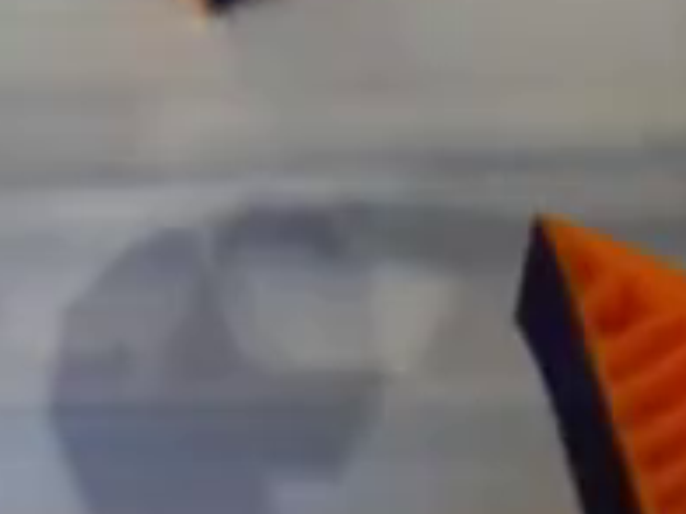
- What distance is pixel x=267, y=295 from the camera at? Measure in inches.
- 13.6 inches or so.
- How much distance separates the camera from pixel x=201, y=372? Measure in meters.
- That's 0.345 meters.
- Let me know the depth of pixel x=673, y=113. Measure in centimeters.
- It's 34.7 centimeters away.
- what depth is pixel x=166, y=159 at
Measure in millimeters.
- Pixel x=166, y=159 sits about 342 millimeters away.
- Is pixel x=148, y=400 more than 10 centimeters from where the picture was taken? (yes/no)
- Yes
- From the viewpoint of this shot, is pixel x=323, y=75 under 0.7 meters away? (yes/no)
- Yes
